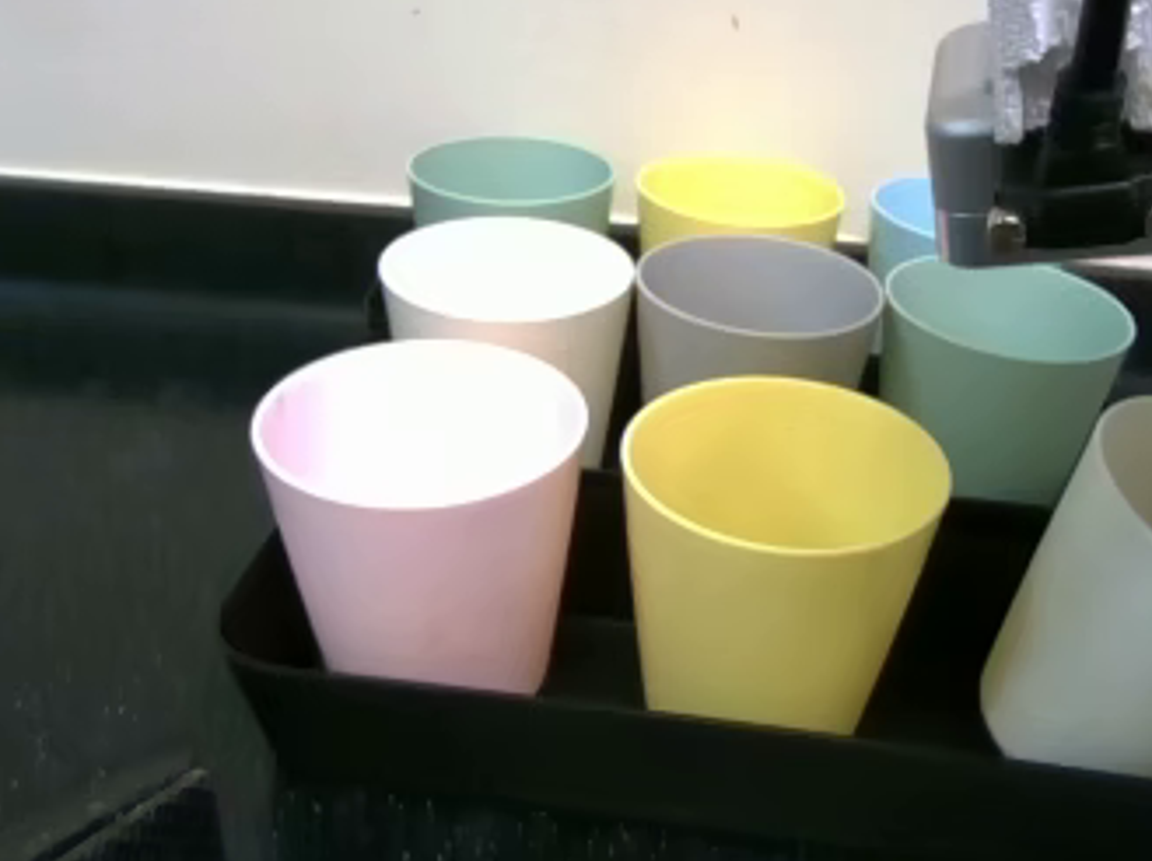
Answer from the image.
Which way should the camera pan to bring the yellow cup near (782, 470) to the centre of the view, right or left?
a: left b: right
b
Would the yellow cup be cut away before the middle if you cropped the photo bit by bit from its left side?
a: yes b: no
b
